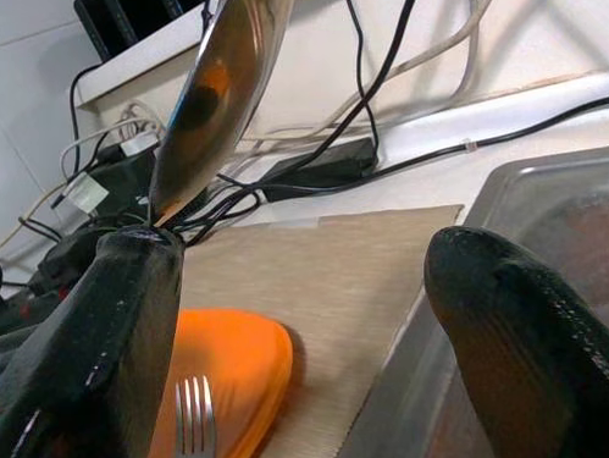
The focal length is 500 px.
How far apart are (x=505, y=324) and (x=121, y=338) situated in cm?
5.5

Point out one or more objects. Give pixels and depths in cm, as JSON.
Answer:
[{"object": "fork", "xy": [193, 420], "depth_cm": 27.9}]

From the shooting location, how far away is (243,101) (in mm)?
100

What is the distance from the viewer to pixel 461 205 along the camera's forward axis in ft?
1.305

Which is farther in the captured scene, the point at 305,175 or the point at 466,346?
the point at 305,175

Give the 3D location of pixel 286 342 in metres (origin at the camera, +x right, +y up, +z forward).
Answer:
(-0.012, -0.070, 0.308)

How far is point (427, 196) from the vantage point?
17.24 inches

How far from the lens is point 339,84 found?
53.3cm

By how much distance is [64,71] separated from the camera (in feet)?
2.604

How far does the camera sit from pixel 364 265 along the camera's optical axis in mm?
379

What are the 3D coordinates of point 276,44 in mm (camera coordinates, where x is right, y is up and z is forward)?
(-6, 40, 104)

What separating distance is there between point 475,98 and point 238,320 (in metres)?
0.315

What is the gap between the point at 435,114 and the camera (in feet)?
1.671

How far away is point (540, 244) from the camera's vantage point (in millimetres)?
344

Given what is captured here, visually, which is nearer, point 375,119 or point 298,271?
point 298,271

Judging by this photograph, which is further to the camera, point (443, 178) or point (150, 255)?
point (443, 178)

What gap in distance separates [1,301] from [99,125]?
0.359 metres

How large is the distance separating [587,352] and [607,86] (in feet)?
1.418
